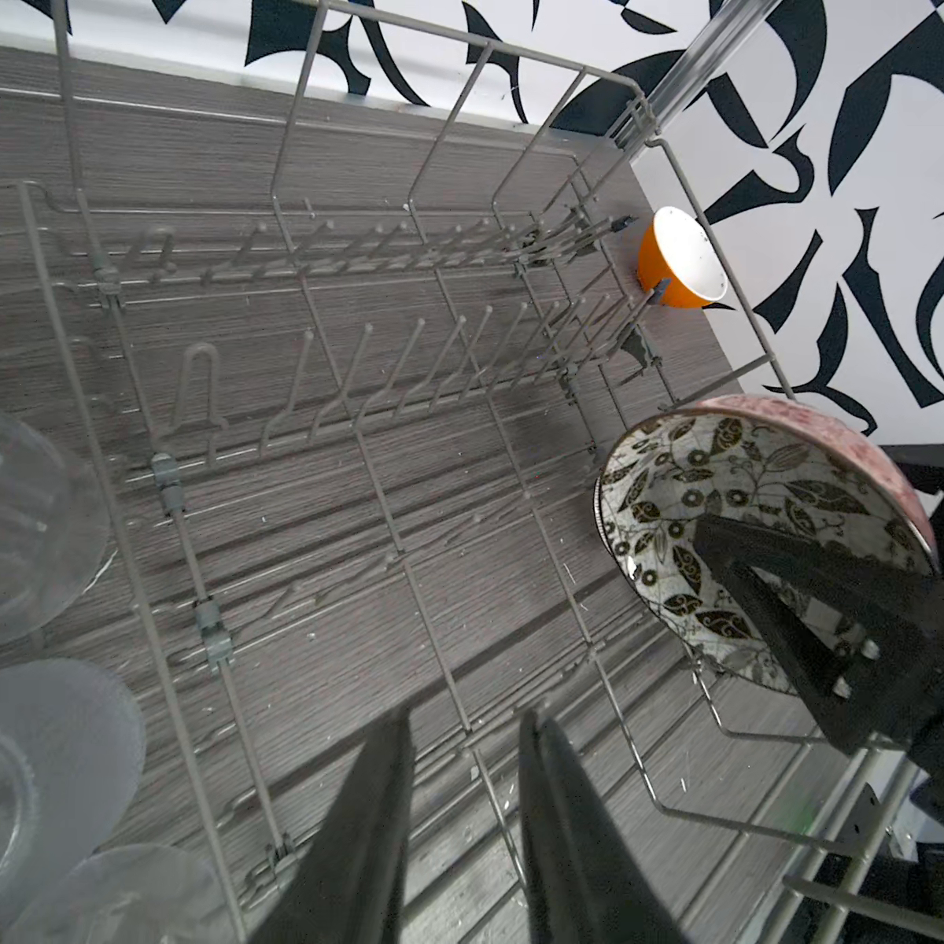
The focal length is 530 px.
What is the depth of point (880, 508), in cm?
18.0
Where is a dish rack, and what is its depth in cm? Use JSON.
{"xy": [167, 329], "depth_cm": 32.7}
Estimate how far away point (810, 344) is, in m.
0.642
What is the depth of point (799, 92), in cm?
59.3
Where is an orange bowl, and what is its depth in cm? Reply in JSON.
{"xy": [676, 253], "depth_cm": 60.5}
